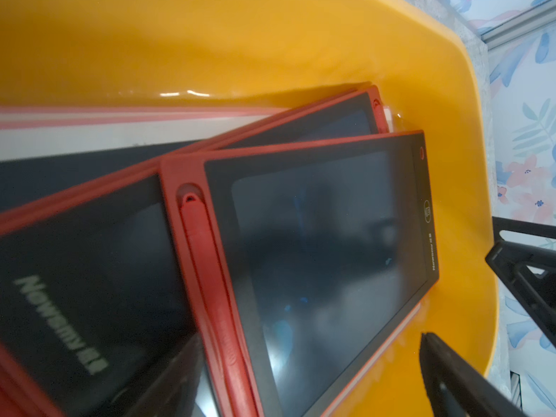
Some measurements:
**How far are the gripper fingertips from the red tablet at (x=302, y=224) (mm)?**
about 54 millimeters

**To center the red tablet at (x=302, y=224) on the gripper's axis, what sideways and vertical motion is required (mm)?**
6 millimeters left, then 22 millimeters up

